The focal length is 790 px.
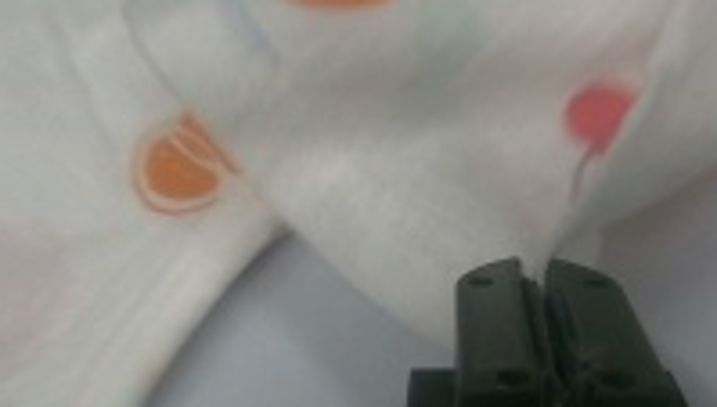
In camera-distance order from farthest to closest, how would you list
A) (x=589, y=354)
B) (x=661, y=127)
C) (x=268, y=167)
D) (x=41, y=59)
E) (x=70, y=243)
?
(x=41, y=59), (x=70, y=243), (x=268, y=167), (x=661, y=127), (x=589, y=354)

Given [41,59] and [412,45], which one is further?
[41,59]

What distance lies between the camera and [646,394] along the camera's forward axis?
7.0 centimetres

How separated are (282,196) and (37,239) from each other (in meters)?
0.06

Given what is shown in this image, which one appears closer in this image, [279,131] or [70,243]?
[279,131]

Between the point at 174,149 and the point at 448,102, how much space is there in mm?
61

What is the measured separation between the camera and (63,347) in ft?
0.47

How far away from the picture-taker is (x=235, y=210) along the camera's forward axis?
5.85 inches

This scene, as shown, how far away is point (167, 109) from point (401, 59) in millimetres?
67

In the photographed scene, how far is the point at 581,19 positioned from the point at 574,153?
2.0 cm

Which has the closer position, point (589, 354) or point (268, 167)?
point (589, 354)

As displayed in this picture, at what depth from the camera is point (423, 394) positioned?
0.09 meters

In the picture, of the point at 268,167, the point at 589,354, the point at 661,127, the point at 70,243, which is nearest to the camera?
the point at 589,354

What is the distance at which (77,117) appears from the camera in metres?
0.17

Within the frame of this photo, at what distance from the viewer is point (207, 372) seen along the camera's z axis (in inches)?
5.33

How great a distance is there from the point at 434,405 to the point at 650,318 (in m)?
0.06

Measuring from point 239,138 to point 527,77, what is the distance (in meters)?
0.04

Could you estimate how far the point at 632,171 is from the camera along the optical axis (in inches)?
4.17

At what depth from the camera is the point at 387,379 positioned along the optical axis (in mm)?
127

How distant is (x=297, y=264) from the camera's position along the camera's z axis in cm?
14.3

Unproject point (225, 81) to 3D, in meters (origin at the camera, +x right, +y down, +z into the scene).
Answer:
(-0.018, -0.017, 0.114)

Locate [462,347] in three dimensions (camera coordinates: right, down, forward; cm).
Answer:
(1.1, 1.6, 8.3)

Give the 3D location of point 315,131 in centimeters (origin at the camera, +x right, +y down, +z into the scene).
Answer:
(-0.6, -1.0, 11.9)
